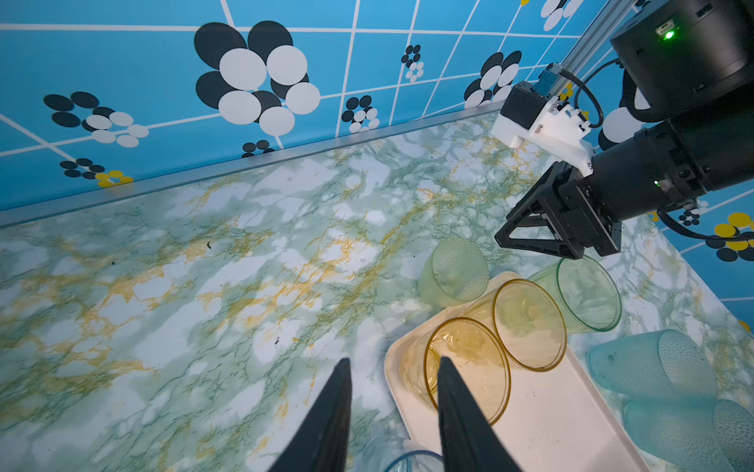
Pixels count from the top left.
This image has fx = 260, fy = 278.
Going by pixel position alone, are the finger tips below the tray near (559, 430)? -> no
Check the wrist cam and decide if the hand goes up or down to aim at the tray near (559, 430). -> down
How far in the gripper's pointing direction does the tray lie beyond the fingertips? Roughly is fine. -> approx. 14 centimeters
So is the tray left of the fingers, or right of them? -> right
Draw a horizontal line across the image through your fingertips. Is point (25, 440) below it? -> yes
